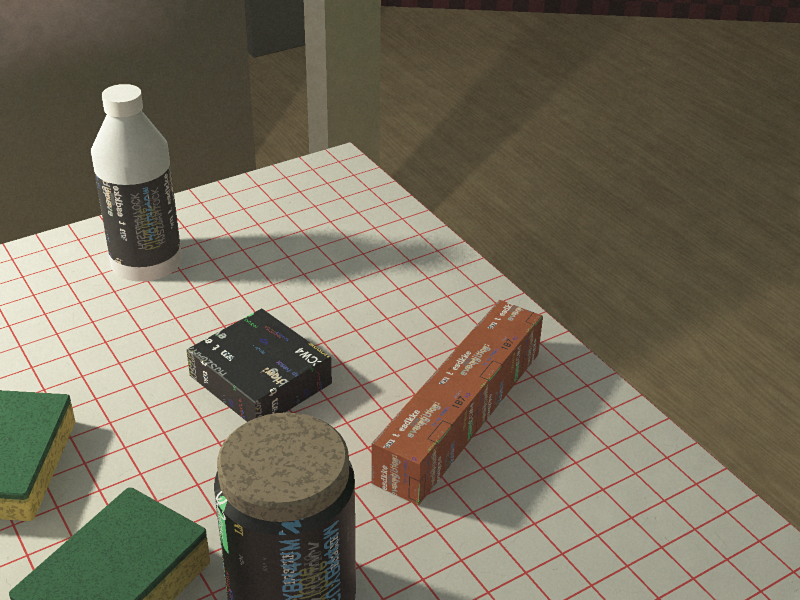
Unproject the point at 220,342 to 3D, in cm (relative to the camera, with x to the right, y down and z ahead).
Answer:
(-13.5, 3.2, 84.8)

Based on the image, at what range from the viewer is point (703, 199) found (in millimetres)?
2810

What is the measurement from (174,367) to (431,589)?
0.929 feet

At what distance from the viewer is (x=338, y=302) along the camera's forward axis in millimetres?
935

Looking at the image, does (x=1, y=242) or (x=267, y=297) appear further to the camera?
(x=1, y=242)

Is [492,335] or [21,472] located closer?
[21,472]

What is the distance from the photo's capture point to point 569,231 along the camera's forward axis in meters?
2.688

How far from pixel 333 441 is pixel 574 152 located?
244.9cm

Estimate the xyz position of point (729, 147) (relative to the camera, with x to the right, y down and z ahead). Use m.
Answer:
(0.883, -0.409, 3.017)

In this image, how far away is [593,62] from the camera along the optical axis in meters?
3.409

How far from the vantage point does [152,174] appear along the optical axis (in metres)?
0.898

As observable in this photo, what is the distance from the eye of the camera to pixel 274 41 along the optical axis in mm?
3397

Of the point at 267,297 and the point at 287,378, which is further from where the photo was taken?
the point at 267,297

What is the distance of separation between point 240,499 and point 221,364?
0.790 ft

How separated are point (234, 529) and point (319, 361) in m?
0.235

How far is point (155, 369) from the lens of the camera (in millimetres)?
865

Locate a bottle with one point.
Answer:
[135, 189]

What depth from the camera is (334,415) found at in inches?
32.59
